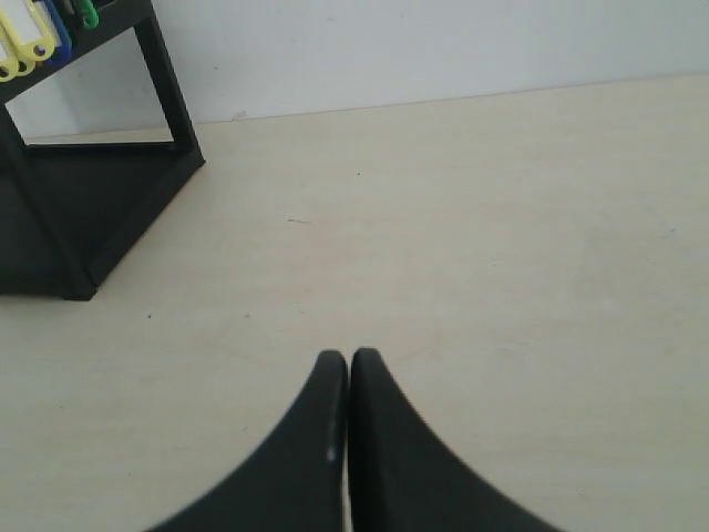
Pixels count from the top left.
Q1. Could you estimate how far the spot at column 335, row 419 is from the camera?
A1. 8.7 centimetres

Q2. Distance, the spot at column 587, row 492 to the spot at column 682, row 385?
A2. 8.9 centimetres

Q3. From this vantage point, how far off is the spot at column 552, row 48?
A3. 61.3 centimetres

Q4. Which is farther from the spot the photo was taken from, the spot at column 45, row 174 or the spot at column 623, row 288?
A4. The spot at column 45, row 174

Q5. 20 centimetres — is the spot at column 587, row 492 closer than that to the camera?
A5. No

Q6. Measure the spot at column 360, row 320 to the spot at column 45, row 174, straight line.
A6. 43.0 centimetres

Q7. Which is farther from the spot the photo was taken from, the spot at column 682, row 385 or the spot at column 360, row 320?
A7. The spot at column 360, row 320

Q8. The spot at column 623, row 288 and the spot at column 552, row 48: distance?
A8. 35.1 centimetres

